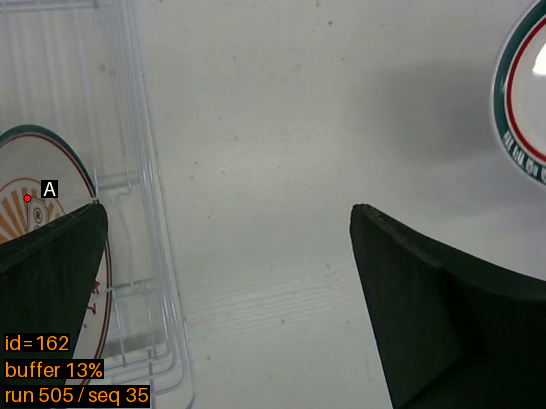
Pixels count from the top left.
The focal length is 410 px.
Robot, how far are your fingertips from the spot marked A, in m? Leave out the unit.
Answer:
0.212
